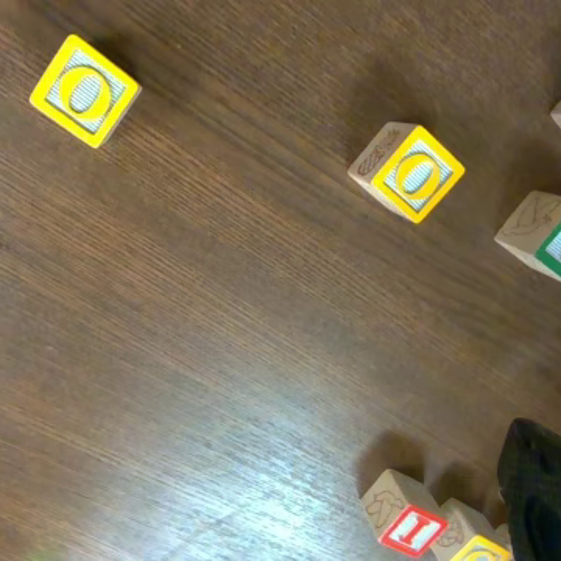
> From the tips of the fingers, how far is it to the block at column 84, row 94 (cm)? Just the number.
15.0
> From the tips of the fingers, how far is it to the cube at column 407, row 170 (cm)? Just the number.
16.3
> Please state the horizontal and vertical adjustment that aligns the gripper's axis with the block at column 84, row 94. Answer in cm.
5.0 left and 5.2 up
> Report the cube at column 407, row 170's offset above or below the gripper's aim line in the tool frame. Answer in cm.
2.1 up
